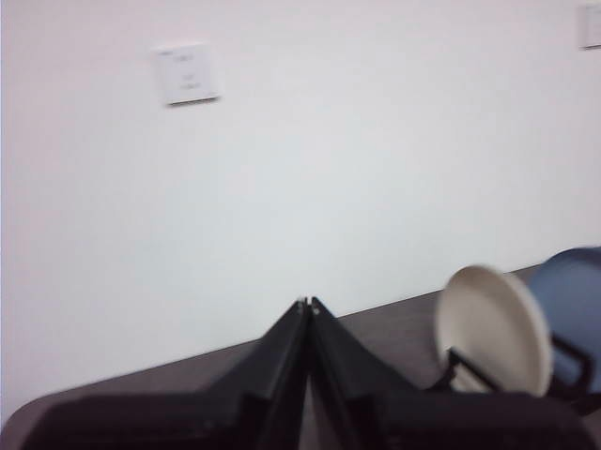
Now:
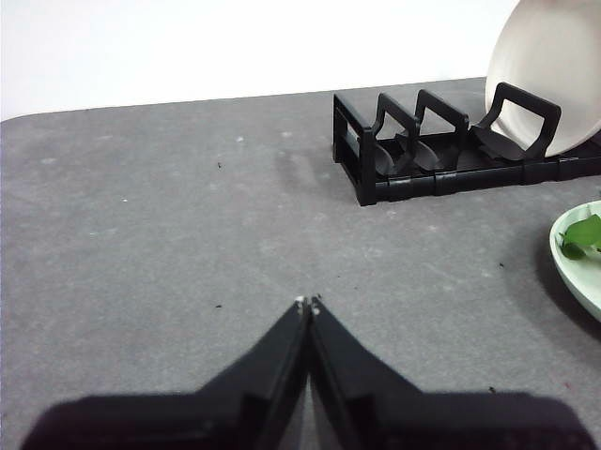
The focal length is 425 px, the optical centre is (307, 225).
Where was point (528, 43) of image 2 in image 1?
[462, 312]
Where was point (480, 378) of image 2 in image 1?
out of view
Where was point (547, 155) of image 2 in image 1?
hidden
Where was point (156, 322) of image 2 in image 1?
out of view
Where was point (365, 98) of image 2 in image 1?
hidden
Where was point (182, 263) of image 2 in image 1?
out of view
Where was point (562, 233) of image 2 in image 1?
out of view
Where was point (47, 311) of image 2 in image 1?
out of view
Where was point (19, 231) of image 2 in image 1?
out of view
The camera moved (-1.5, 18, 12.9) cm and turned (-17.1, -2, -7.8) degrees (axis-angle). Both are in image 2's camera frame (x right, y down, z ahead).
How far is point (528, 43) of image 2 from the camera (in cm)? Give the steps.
In image 1: (462, 312)
Lens distortion: small
Corrected for the turn = (462, 312) rotated by (17.1, 2, 7.8) degrees = (471, 206)
Disparity in y = 206 − 43 = 163 px
Pixels from centre = 206 − 225 = -19 px
Depth = (focal length × move down − pixels from centre × move ahead) / disparity = (425 × 18 − (-19) × 12.9) / 163 = (7650 − (-245.1)) / 163 = 7895.1 / 163 = 48.4 cm
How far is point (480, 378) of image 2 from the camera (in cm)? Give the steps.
In image 1: out of view, so can't triangulate
Depth by eye ≈ 25.1 cm
